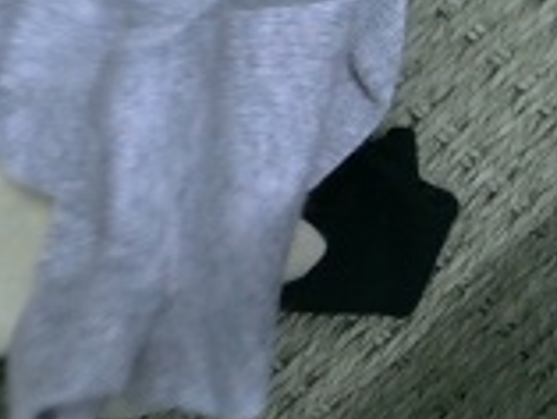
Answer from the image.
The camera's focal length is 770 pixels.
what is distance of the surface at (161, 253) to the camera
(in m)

0.164 m

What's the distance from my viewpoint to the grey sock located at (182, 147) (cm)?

16.2 cm

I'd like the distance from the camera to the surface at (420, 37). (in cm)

22.7 cm

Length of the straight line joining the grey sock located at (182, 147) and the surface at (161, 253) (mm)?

23 mm

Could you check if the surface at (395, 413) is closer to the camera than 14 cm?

no

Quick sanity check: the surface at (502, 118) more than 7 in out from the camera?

yes

